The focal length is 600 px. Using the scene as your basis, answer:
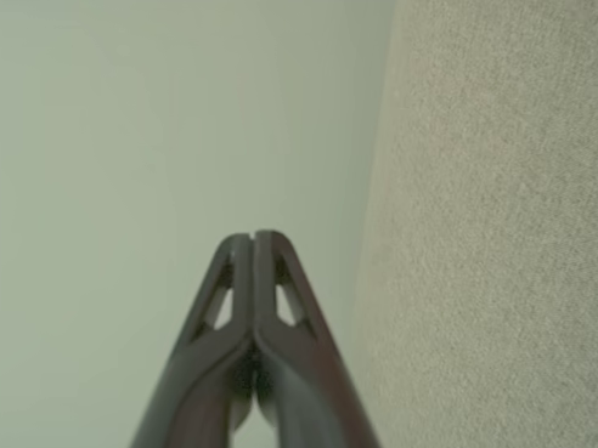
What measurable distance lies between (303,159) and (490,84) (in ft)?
1.879

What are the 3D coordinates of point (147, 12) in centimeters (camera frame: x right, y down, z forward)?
(-18.0, -25.2, 69.6)

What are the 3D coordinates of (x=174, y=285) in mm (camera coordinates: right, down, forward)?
(-196, 98, 933)

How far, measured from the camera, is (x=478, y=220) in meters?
0.295

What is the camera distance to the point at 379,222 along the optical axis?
477mm

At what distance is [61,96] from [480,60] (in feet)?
1.960

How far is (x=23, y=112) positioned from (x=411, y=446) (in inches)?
23.85

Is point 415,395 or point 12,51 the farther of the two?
point 12,51

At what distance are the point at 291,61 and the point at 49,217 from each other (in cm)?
40.4

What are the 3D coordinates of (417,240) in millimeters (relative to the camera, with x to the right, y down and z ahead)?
(72, 10, 382)

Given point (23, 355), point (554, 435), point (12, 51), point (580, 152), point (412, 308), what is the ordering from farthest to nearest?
point (23, 355) → point (12, 51) → point (412, 308) → point (554, 435) → point (580, 152)

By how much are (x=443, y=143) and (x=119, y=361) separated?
81.6 cm

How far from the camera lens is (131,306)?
93.9cm

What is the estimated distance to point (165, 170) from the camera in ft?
2.684

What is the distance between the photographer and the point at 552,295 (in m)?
0.242

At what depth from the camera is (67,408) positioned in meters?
1.045

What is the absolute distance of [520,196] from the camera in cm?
25.8

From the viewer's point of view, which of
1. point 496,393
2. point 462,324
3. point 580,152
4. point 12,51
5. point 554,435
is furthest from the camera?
point 12,51

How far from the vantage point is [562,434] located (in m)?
0.244

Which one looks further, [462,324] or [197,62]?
[197,62]

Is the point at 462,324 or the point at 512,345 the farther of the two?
the point at 462,324

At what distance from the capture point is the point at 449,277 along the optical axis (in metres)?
0.334

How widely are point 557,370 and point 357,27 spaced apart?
0.588 meters
